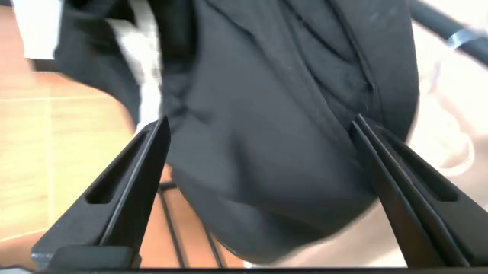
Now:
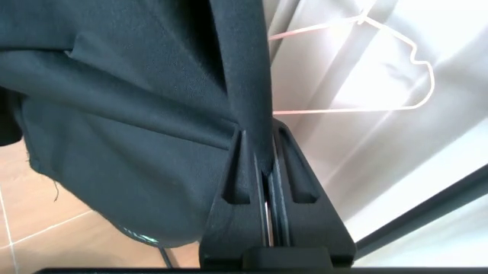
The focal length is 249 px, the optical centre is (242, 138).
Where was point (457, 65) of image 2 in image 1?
out of view
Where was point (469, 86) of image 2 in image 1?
out of view
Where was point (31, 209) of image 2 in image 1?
[74, 197]
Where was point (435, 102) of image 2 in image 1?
[476, 169]
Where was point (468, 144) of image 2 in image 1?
out of view
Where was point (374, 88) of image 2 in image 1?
[415, 144]
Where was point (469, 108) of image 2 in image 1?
out of view
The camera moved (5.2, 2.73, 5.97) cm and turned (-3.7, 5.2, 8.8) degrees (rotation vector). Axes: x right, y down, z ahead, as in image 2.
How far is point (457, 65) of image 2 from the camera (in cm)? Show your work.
Match in image 1: out of view, so can't triangulate
Depth by eye ≈ 40.6 cm
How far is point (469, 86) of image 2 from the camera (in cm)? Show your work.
Match in image 1: out of view, so can't triangulate
Depth by eye ≈ 39.9 cm
